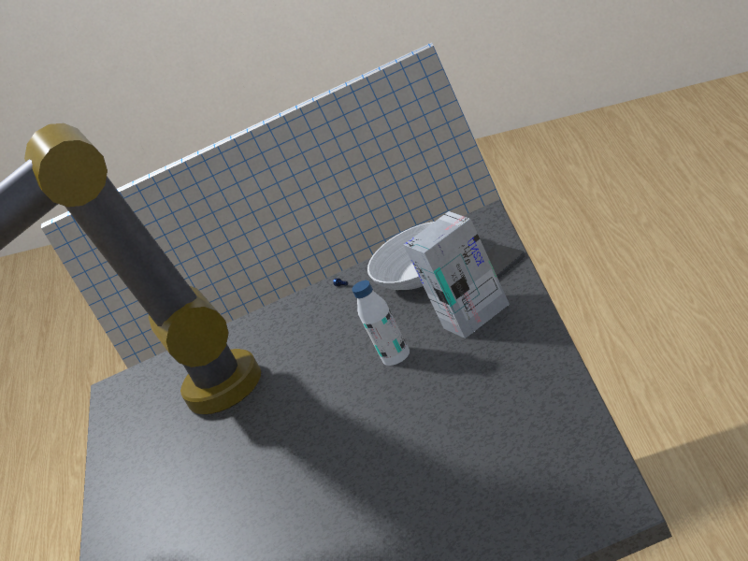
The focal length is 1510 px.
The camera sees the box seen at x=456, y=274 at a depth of 232 cm.
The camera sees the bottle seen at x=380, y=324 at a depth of 235 cm.
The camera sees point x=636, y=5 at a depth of 468 cm.
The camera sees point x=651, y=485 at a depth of 330 cm.
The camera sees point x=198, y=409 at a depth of 249 cm.
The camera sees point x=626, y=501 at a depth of 189 cm.
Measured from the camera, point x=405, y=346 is 238 cm away.
